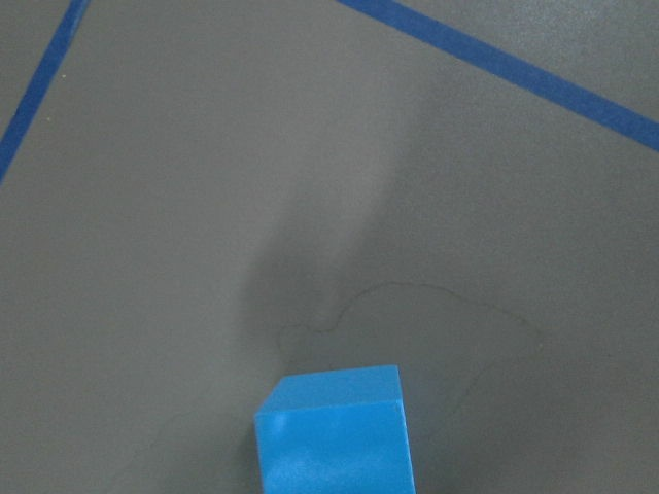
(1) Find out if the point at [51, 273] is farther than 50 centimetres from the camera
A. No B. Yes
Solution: A
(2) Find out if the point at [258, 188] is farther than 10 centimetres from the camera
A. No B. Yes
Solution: B
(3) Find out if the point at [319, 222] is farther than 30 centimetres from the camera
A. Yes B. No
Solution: B
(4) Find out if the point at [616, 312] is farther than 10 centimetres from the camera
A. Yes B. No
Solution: A
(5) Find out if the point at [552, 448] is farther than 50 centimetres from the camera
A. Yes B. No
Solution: B
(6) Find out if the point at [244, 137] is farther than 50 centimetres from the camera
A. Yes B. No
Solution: B
